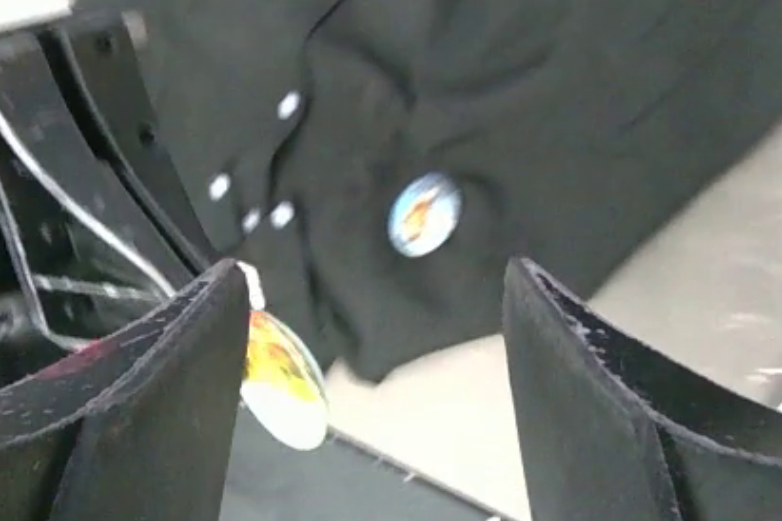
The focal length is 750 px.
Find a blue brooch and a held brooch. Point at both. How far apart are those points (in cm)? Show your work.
Blue brooch: at (423, 213), depth ≈ 39.9 cm
Held brooch: at (284, 385), depth ≈ 20.6 cm
Offset in the image plane ≈ 5.8 cm
Depth offset = 39.9 - 20.6 = 19.3 cm
Total distance = √(offset in the image plane² + depth offset²) = √(5.8² + 19.3²) = 20.2 cm
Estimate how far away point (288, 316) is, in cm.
44.7
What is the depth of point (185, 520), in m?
0.100
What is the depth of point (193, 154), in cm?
53.2
